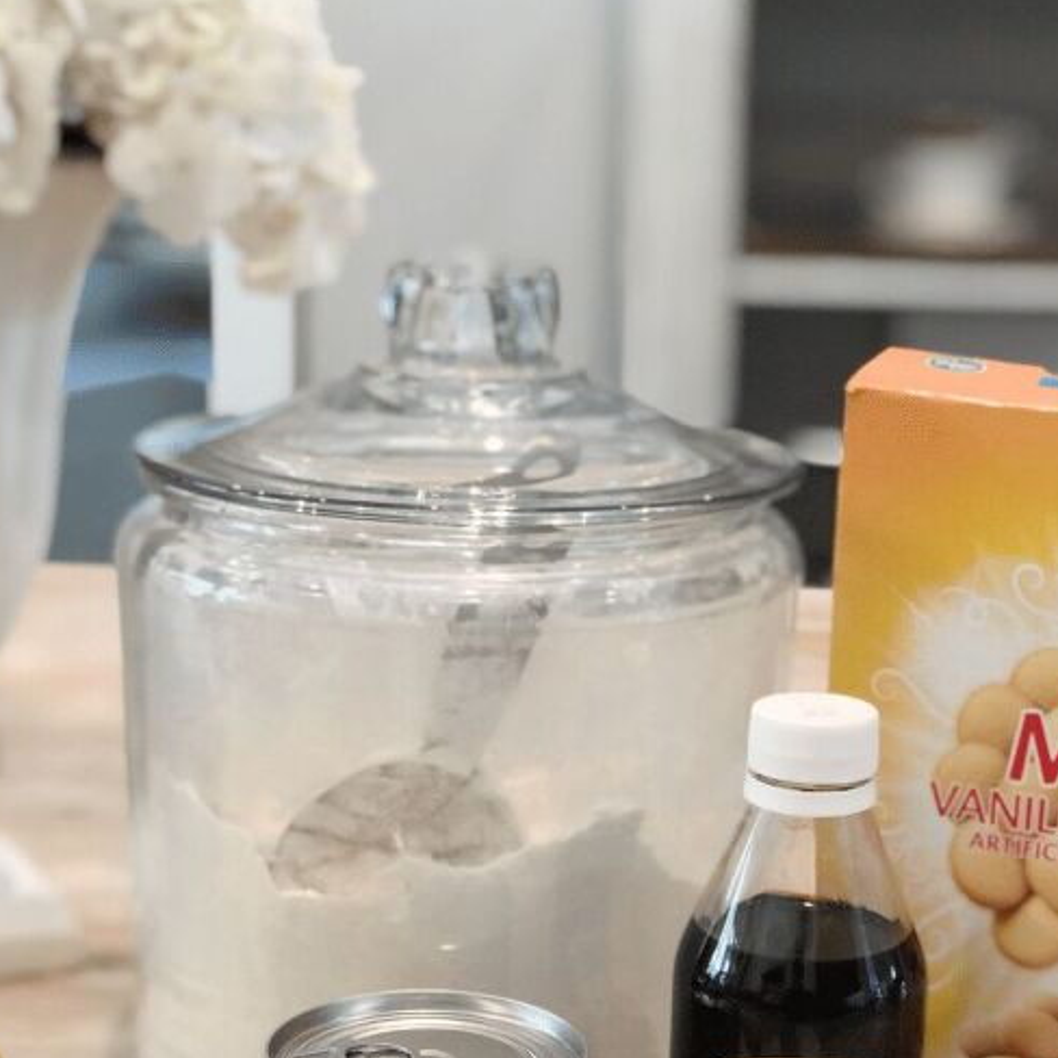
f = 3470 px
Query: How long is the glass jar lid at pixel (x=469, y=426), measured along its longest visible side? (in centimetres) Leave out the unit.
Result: 17.8
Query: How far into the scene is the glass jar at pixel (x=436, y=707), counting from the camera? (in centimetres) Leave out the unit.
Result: 89.4
